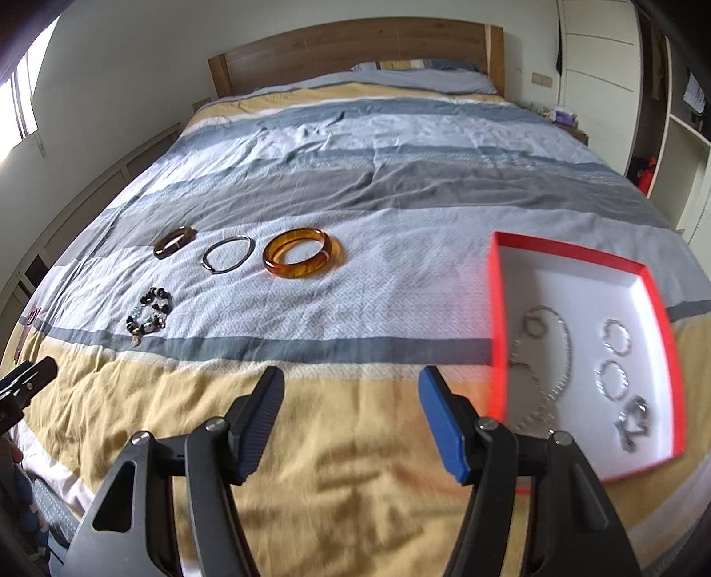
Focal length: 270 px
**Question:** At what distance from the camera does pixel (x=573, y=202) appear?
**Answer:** 301 millimeters

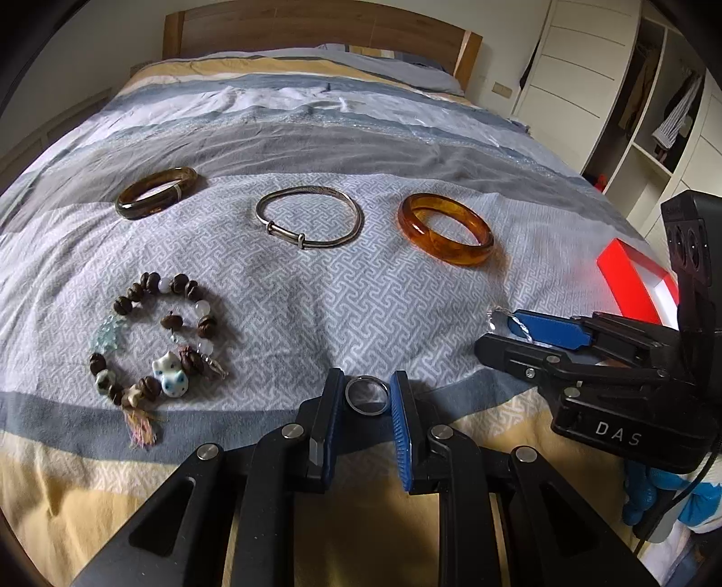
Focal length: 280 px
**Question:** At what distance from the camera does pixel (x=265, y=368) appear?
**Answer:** 101 millimeters

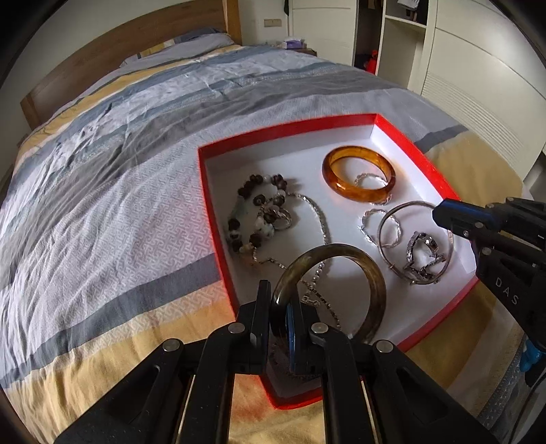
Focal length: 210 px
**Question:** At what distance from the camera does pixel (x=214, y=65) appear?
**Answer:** 581 millimeters

